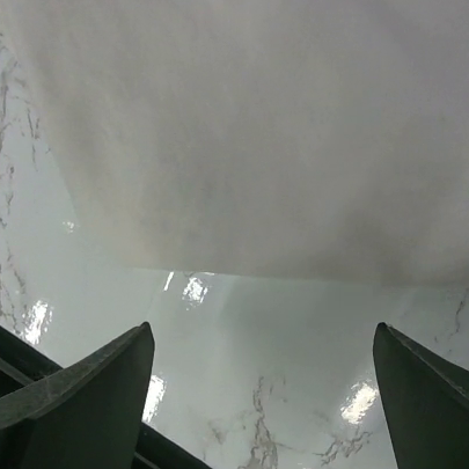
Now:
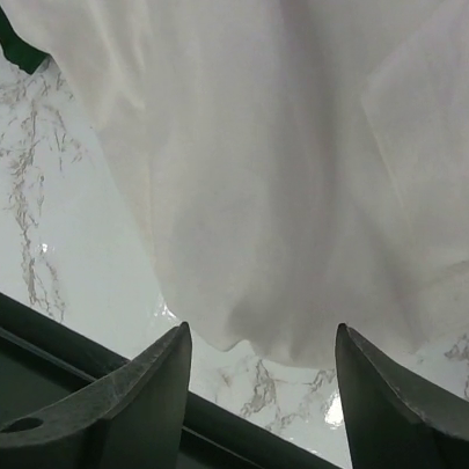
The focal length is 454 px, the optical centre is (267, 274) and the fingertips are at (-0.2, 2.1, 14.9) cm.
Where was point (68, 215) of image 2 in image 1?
[41, 217]
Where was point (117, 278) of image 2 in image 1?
[94, 298]
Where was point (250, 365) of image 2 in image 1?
[248, 422]
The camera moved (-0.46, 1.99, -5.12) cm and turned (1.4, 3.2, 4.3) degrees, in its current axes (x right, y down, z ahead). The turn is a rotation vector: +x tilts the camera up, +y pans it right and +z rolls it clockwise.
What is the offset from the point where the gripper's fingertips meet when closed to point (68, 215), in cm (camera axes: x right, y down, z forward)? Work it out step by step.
In image 1: (41, 217)
Lens distortion: small
With the camera's turn undone = (41, 217) rotated by (-1.4, -3.2, -4.3) degrees = (6, 245)
Parallax in x = 6 - 68 = -62 px
Pixels from centre = 6 - 267 = -261 px
Depth = (focal length · move right - pixels from centre · move ahead) / parallax = (454 · (-0.46) - (-261) · (-5.12)) / (-62) = (-208.84 - 1336.32) / (-62) = -1545.16 / (-62) = 24.9 cm
Right of the camera = (x - centre x) · depth / focal length = (68 - 267) · 24.9 / 454 = -10.9 cm
Down from the camera = (y - centre y) · depth / focal length = (215 - 274) · 24.9 / 454 = -3.2 cm
From the fingertips = (right, down, depth) - fingertips = (-10.9, -3.2, 24.9) - (-0.2, 2.1, 14.9) = (-10.7, -5.3, 10.0) cm
Between the fingers? no
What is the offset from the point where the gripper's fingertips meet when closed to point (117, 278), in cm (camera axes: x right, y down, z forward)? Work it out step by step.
In image 1: (94, 298)
Lens distortion: small
With the camera's turn undone = (94, 298) rotated by (-1.4, -3.2, -4.3) degrees = (67, 324)
Parallax in x = 67 - 117 = -50 px
Pixels from centre = 67 - 267 = -200 px
Depth = (focal length · move right - pixels from centre · move ahead) / parallax = (454 · (-0.46) - (-200) · (-5.12)) / (-50) = (-208.84 - 1024) / (-50) = -1232.84 / (-50) = 24.7 cm
Right of the camera = (x - centre x) · depth / focal length = (117 - 267) · 24.7 / 454 = -8.2 cm
Down from the camera = (y - centre y) · depth / focal length = (278 - 274) · 24.7 / 454 = 0.2 cm
From the fingertips = (right, down, depth) - fingertips = (-8.2, 0.2, 24.7) - (-0.2, 2.1, 14.9) = (-8.0, -1.9, 9.8) cm
Between the fingers? no
